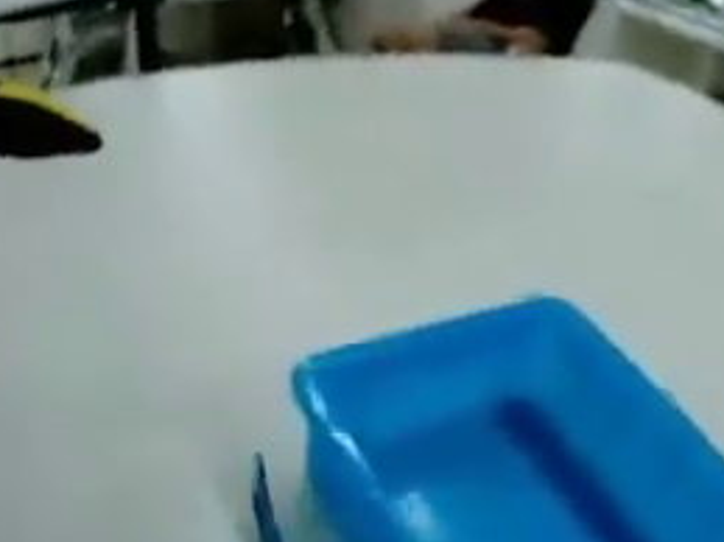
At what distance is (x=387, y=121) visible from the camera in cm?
57.2

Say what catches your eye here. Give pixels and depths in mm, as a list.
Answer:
- container (554,537): 200 mm

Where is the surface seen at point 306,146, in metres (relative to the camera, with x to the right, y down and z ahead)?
(-0.047, -0.107, 0.499)

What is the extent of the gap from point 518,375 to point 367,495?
0.112 m

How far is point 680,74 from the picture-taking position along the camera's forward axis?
9.821ft

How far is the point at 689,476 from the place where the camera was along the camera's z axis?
177mm

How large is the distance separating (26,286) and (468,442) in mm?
250

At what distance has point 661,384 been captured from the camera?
0.938 feet

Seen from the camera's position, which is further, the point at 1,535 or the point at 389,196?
the point at 389,196

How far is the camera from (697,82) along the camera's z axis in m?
3.051

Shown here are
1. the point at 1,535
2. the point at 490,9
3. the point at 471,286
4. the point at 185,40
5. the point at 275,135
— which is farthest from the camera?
the point at 185,40

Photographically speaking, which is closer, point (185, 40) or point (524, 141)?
point (524, 141)

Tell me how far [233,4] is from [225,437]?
2604 millimetres

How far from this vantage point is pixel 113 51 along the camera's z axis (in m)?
1.853

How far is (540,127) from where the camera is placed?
24.33 inches

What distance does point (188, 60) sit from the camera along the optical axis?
2.515 meters

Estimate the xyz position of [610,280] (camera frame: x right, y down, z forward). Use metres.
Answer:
(0.165, 0.005, 0.367)

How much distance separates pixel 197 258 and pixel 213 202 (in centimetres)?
7.4
